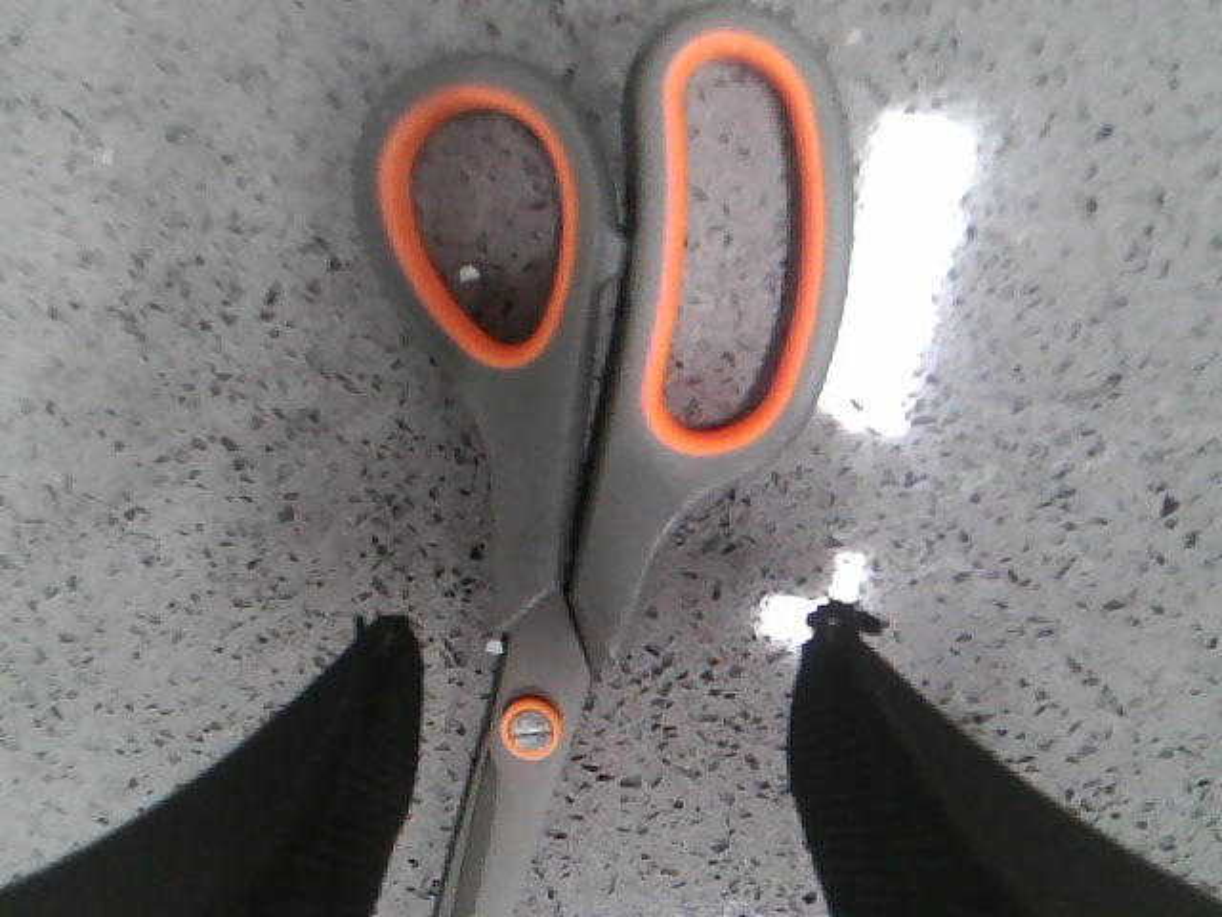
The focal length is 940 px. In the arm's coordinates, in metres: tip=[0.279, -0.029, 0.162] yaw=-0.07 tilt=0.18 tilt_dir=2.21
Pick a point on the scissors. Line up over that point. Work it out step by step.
Scissors: pixel (537, 444)
Where the gripper would land: (633, 571)
Error right in the picture ~ -0.016 m
Error up in the picture ~ 0.020 m
Picture right, in the arm's axes = (cos(yaw), sin(yaw)) = (cos(-0.07), sin(-0.07)) = (0.998, -0.070)
Picture up, in the arm's axes = (-sin(yaw), cos(yaw)) = (0.070, 0.998)
Move = error right * picture right + error up * picture up = -0.016 * (0.998, -0.070) + 0.020 * (0.070, 0.998) = (-0.015, 0.021) m
Goal = tip + move = (0.279, -0.029) + (-0.015, 0.021) = (0.264, -0.008) m
Length of the move = sqrt((-0.015)**2 + 0.021**2) = 0.026 m
Lined up already (within 0.02 m)? 0.026 >= 0.02, so no
